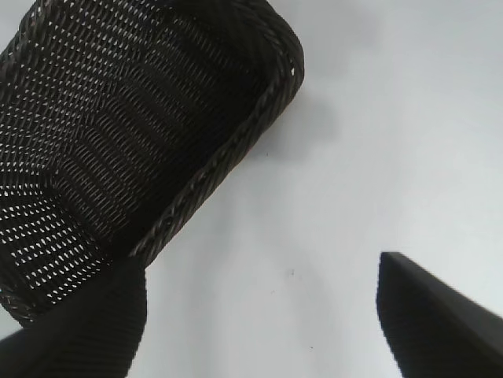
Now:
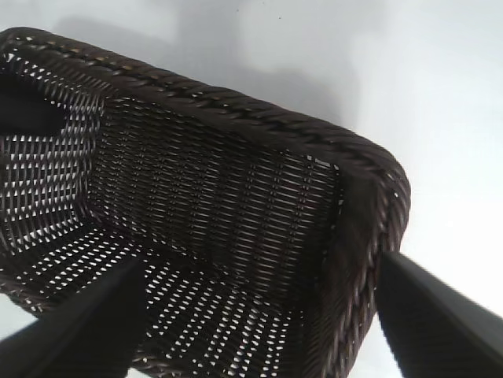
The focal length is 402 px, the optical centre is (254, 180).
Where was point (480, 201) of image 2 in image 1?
[483, 217]
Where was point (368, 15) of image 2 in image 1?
[370, 37]
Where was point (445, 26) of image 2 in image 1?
[444, 47]
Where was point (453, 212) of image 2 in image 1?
[457, 227]
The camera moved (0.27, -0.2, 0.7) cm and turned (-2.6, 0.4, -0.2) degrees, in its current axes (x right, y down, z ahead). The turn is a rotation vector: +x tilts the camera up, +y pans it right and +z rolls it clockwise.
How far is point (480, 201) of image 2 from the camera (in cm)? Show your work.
In image 1: (483, 217)
Lens distortion: small
Without the rotation = (483, 217) rotated by (2.6, -0.4, 0.2) degrees = (478, 199)
Shift in x = 478 - 480 = -2 px, too small to triangulate
Depth by eye ≈ 30.0 cm
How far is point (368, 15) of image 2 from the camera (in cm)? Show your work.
In image 1: (370, 37)
Lens distortion: small
Without the rotation = (370, 37) rotated by (2.6, -0.4, 0.2) degrees = (369, 17)
Shift in y = 17 - 15 = 2 px, too small to triangulate
Depth by eye ≈ 32.5 cm
